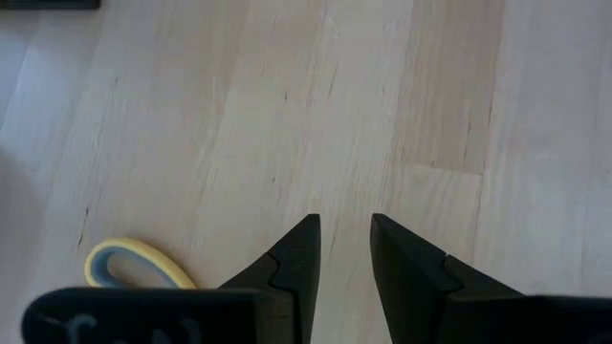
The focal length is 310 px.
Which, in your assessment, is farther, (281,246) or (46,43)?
(46,43)

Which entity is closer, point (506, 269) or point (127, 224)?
point (506, 269)

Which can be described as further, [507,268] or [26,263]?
[26,263]

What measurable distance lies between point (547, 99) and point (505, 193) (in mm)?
54

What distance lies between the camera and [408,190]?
0.157 metres

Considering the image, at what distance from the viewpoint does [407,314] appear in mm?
71

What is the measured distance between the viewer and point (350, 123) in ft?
0.542

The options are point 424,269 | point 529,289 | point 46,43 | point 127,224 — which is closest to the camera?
point 424,269

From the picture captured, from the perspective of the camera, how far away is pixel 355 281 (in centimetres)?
15.3

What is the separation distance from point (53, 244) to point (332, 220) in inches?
6.23

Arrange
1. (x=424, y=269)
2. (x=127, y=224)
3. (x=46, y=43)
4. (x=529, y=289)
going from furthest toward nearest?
(x=46, y=43) > (x=127, y=224) > (x=529, y=289) > (x=424, y=269)

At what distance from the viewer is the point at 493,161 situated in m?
0.154

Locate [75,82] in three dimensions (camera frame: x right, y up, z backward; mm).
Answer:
(-144, 57, -188)

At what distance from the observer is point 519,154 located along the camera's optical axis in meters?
0.153

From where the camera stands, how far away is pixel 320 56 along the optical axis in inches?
6.82

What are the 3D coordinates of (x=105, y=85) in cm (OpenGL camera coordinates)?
(-12.3, 5.4, -18.6)

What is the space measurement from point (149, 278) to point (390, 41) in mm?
183

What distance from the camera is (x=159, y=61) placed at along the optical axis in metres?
0.184

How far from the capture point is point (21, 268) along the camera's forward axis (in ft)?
0.568

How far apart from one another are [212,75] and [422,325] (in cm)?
16.6

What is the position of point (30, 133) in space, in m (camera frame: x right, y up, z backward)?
(-0.169, 0.026, -0.186)

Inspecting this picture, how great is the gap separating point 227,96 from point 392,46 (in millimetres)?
96

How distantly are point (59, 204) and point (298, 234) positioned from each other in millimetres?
167
